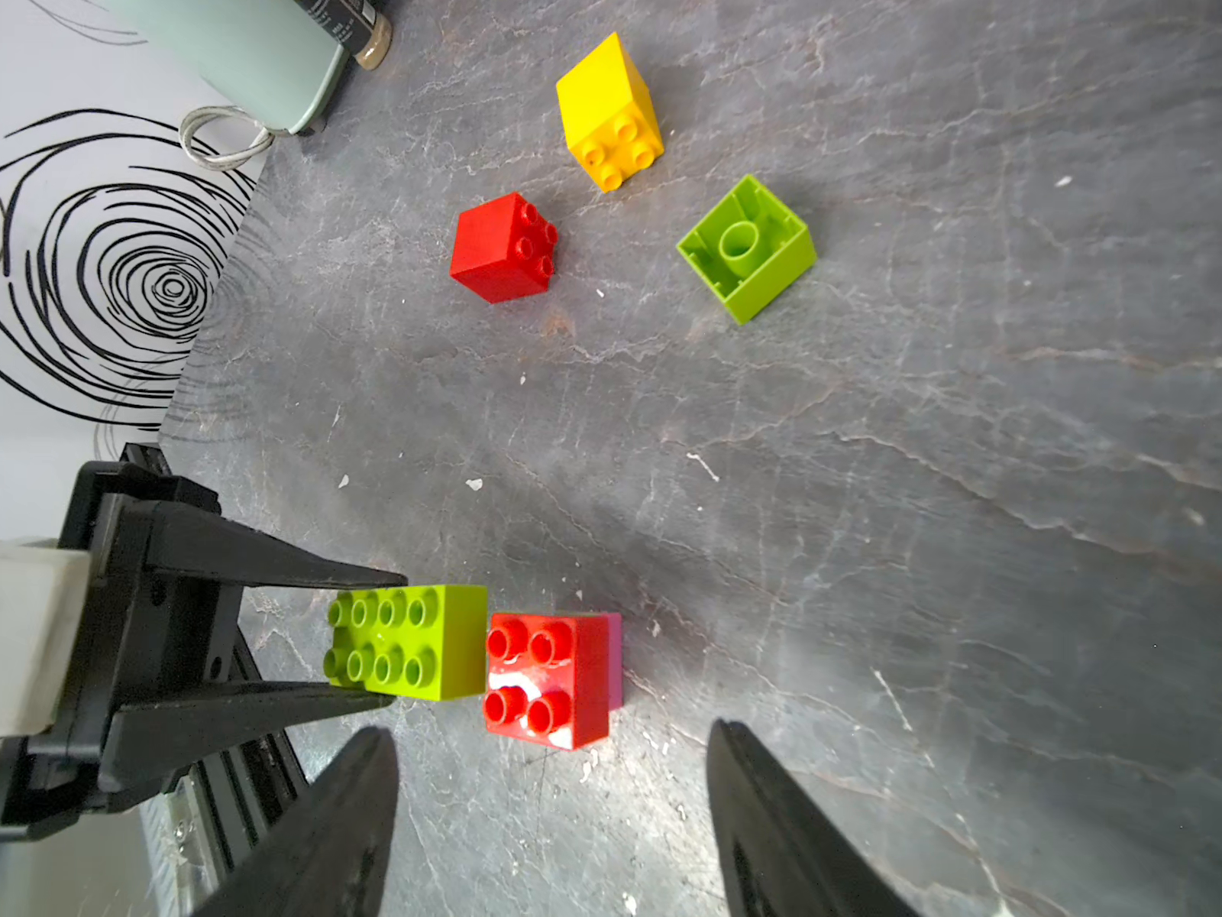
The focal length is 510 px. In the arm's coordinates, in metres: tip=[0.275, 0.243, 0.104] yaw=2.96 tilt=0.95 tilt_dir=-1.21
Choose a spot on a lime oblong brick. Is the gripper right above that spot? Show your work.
Lime oblong brick: pixel (408, 635)
Spot straight below the gripper: (720, 699)
Error right in the picture ≈ -0.076 m
Error up in the picture ≈ 0.017 m
Picture right, in the arm's axes = (cos(yaw), sin(yaw)) = (cos(2.96), sin(2.96)) = (-0.984, 0.181)
Picture up, in the arm's axes = (-sin(yaw), cos(yaw)) = (-0.181, -0.984)
Move = error right × picture right + error up × picture up = -0.076 × (-0.984, 0.181) + 0.017 × (-0.181, -0.984) = (0.072, -0.030) m
New position = tip + move = (0.275, 0.243) + (0.072, -0.030) = (0.347, 0.213) m
Distance to move = √(0.072² + (-0.030)²) = 0.078 m
Lined up (within 0.02 m)? 0.078 ≥ 0.02, so no
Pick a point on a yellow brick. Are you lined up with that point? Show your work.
Yellow brick: pixel (612, 135)
Spot straight below the gripper: (720, 699)
Error right in the picture ≈ -0.016 m
Error up in the picture ≈ 0.205 m
Picture right, in the arm's axes = (cos(yaw), sin(yaw)) = (cos(2.96), sin(2.96)) = (-0.984, 0.181)
Picture up, in the arm's axes = (-sin(yaw), cos(yaw)) = (-0.181, -0.984)
Move = error right × picture right + error up × picture up = -0.016 × (-0.984, 0.181) + 0.205 × (-0.181, -0.984) = (-0.021, -0.205) m
New position = tip + move = (0.275, 0.243) + (-0.021, -0.205) = (0.254, 0.038) m
Distance to move = √((-0.021)² + (-0.205)²) = 0.206 m
Lined up (within 0.02 m)? 0.206 ≥ 0.02, so no
